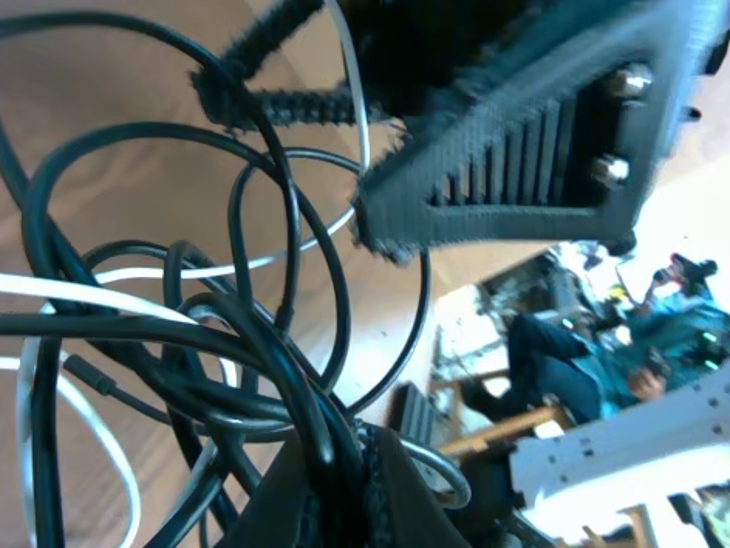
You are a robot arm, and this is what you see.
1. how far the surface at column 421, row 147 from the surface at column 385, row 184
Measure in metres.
Approximately 0.01 m.
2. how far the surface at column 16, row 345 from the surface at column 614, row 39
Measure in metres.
Approximately 0.34 m.
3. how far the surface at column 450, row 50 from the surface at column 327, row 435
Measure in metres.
Approximately 0.14 m.
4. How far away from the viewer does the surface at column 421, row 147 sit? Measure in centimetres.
The camera is 10 cm from the surface at column 421, row 147.
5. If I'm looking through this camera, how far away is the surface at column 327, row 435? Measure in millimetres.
It's about 75 mm away.
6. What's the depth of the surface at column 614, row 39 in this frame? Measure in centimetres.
I'd say 10 cm.
